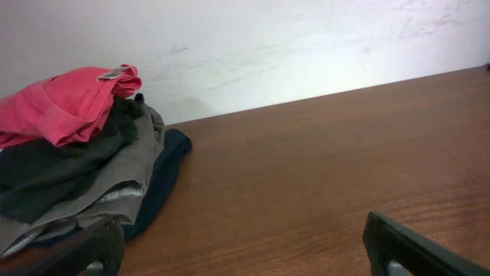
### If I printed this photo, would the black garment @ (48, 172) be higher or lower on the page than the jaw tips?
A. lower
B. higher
B. higher

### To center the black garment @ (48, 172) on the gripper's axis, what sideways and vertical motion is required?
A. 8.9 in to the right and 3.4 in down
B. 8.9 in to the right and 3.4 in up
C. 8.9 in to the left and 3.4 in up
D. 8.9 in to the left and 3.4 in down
D. 8.9 in to the left and 3.4 in down

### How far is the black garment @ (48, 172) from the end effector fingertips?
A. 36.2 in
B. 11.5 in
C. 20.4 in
B. 11.5 in

